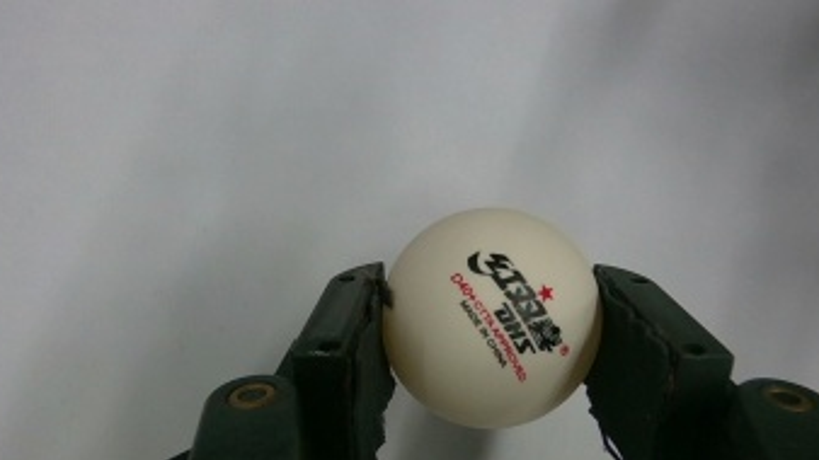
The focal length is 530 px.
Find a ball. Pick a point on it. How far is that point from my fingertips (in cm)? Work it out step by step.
Where the fingertips would meet: at (483, 325), depth ≈ 11.4 cm
Ball: at (490, 325), depth ≈ 7.0 cm
Forward = object depth - fingertip depth = 7.0 - 11.4 = -4.4 cm
Right of the fingertips ≈ -0.3 cm
Down from the fingertips ≈ -0.3 cm
Total distance = √(forward² + right² + down²) = √((-4.4)² + (-0.3)² + (-0.3)²) = 4.4 cm
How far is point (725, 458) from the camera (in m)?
0.066
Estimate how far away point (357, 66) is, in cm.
15.7
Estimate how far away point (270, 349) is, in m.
0.137
